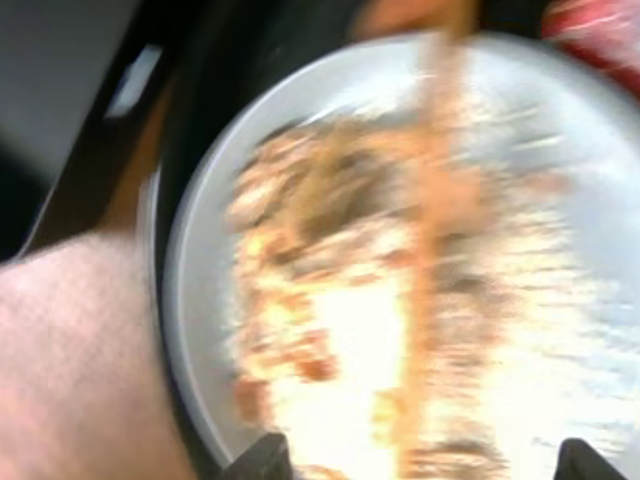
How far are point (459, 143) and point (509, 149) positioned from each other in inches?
0.68

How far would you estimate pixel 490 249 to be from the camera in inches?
7.91

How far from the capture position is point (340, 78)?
0.214 metres

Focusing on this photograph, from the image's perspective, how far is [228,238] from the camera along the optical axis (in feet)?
0.793

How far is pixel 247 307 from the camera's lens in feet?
0.794

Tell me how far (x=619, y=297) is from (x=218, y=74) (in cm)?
16.3

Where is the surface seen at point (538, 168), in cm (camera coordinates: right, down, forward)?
(7.1, -2.3, 19.6)

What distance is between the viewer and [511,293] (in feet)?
0.656

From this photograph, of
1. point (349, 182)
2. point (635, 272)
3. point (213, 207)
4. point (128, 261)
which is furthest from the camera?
point (128, 261)

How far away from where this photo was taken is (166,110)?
0.824ft

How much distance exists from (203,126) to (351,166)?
0.202ft

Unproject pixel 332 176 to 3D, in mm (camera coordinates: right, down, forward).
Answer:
(5, -22, 220)

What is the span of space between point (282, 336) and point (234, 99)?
0.091 meters

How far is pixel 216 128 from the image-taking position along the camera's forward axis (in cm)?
24.4

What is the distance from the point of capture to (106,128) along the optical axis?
0.247m

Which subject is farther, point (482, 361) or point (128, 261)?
point (128, 261)

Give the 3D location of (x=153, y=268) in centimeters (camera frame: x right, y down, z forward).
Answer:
(-6.2, 1.1, 24.7)

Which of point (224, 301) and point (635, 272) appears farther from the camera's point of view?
point (224, 301)

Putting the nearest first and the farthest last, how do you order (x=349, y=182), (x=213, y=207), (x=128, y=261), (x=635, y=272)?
(x=635, y=272)
(x=349, y=182)
(x=213, y=207)
(x=128, y=261)

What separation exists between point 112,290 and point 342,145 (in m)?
0.126

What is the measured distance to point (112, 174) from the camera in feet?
0.871

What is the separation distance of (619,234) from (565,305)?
0.029 m

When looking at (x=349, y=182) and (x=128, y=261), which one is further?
(x=128, y=261)
